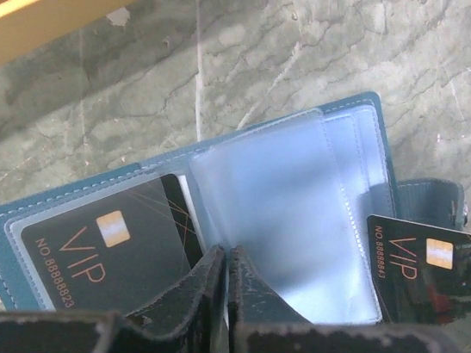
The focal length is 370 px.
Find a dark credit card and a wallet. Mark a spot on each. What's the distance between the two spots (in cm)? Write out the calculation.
Dark credit card: pixel (113, 250), depth ≈ 12.8 cm
Wallet: pixel (290, 180), depth ≈ 14.1 cm
Offset across the image ≈ 6.8 cm
Depth offset = 14.1 − 12.8 = 1.3 cm
Total distance = √(offset across the image² + depth offset²) = √(6.8² + 1.3²) = 6.9 cm
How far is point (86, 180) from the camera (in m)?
0.128
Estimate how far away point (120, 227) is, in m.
0.128
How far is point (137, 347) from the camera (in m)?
0.038
